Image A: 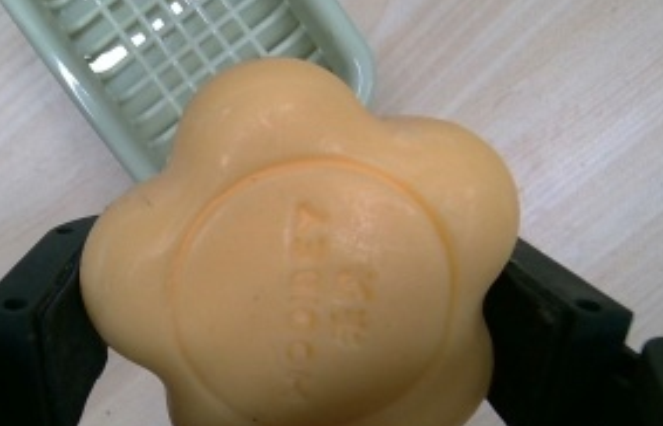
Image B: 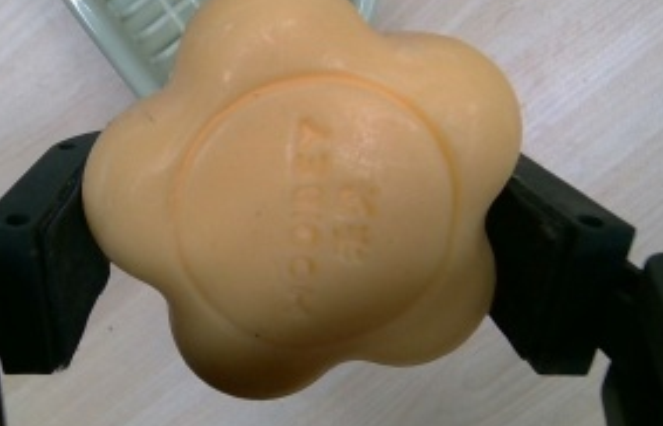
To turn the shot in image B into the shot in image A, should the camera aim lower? no
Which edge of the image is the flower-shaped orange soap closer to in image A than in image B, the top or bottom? bottom
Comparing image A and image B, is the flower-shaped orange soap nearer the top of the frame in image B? yes
